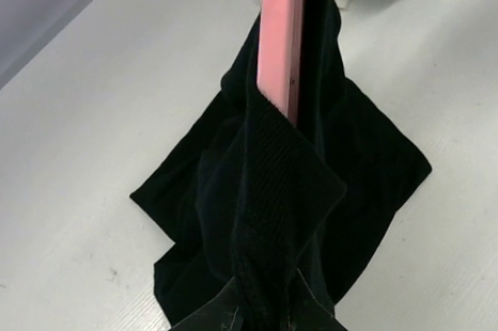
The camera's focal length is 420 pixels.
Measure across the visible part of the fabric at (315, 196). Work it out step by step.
Actual size ≈ 24.9 cm
Endpoints: (202, 116), (379, 242)
Size in the image = sqrt((379 - 202)^2 + (242 - 116)^2) = 217 px
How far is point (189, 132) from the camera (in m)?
0.489
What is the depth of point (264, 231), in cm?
10.3
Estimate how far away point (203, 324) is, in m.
0.092
